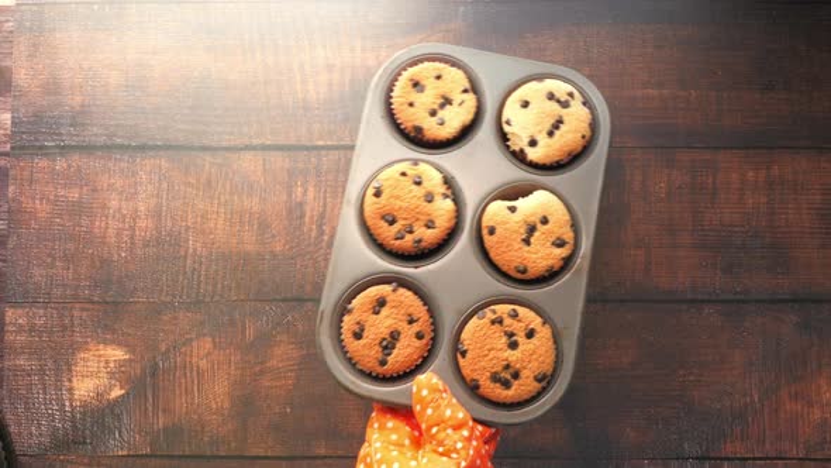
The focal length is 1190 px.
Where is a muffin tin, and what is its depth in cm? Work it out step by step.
Position in the image: (464, 250)
Endpoints: (407, 405), (503, 55)
Size in the image = sqrt((503 - 407)^2 + (405 - 55)^2) = 363 px
Real size: about 25.5 cm
Depth = focal length * real size / size in the image = 1190 * 25.5 / 363 = 83.6 cm
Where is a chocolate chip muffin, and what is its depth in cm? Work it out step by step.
Position in the image: (507, 353)
Endpoints: (465, 324), (548, 384)
Size in the image = sqrt((548 - 465)^2 + (384 - 324)^2) = 102 px
Real size: about 7.1 cm
Depth = focal length * real size / size in the image = 1190 * 7.1 / 102 = 82.8 cm
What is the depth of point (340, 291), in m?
0.83
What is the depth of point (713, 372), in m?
0.95
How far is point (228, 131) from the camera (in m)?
0.96
